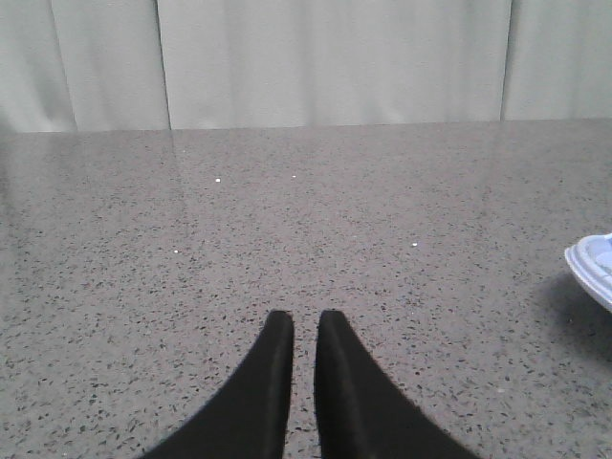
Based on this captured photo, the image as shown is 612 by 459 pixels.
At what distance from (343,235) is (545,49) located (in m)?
0.425

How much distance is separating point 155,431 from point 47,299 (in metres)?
0.129

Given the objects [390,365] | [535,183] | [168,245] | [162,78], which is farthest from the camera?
[162,78]

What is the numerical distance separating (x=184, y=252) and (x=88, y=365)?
10.7 cm

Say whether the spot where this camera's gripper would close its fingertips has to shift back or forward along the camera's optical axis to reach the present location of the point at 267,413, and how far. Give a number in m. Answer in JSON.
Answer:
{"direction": "back", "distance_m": 0.045}

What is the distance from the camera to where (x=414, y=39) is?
1.901 feet

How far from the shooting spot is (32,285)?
29.1 cm

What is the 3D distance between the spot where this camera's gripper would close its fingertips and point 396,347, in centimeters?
13.1

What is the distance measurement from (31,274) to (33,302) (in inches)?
1.34

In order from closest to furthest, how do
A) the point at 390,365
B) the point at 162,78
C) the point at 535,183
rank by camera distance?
the point at 390,365 → the point at 535,183 → the point at 162,78

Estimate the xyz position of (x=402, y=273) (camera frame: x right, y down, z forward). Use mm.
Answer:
(60, 39, 296)

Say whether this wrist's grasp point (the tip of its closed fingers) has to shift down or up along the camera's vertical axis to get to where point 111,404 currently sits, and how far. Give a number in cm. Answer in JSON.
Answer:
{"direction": "down", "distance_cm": 5.1}

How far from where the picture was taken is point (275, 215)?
0.375 m

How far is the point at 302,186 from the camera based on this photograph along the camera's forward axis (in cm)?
42.7

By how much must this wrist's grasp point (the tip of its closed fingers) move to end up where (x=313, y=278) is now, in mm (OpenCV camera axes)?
(4, 9, 175)

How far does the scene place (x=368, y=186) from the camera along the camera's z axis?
42.4 cm

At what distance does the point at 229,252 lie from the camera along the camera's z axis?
322mm

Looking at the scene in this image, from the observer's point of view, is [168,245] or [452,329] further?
[168,245]

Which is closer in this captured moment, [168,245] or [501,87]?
[168,245]

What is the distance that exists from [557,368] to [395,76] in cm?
44.9

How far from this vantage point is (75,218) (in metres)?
0.376

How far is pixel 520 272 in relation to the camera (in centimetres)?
29.5

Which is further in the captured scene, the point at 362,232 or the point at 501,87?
the point at 501,87

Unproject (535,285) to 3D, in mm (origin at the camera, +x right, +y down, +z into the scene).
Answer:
(136, 44, 282)

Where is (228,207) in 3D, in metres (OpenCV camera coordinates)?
(-0.065, -0.003, 0.391)

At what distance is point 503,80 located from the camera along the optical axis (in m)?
0.606

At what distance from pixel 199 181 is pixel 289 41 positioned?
0.231 meters
